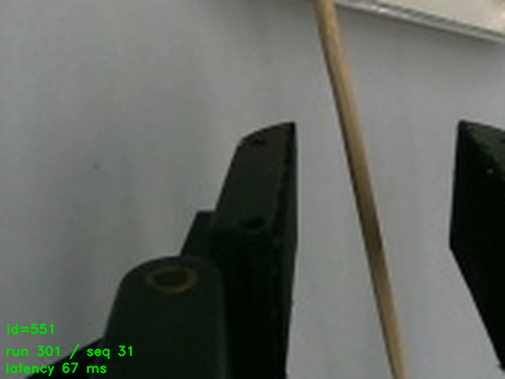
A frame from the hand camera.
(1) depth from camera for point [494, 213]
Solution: roughly 3.2 inches
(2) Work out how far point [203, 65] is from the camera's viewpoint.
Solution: roughly 5.6 inches
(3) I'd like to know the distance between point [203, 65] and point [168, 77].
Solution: roughly 0.4 inches
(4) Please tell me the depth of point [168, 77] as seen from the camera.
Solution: roughly 5.4 inches
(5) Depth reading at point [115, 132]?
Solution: roughly 5.1 inches
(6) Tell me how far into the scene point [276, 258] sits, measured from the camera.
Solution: roughly 2.9 inches
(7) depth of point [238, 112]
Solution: roughly 5.8 inches
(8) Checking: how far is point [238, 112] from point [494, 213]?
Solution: roughly 3.1 inches
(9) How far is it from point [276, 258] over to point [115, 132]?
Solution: roughly 2.6 inches
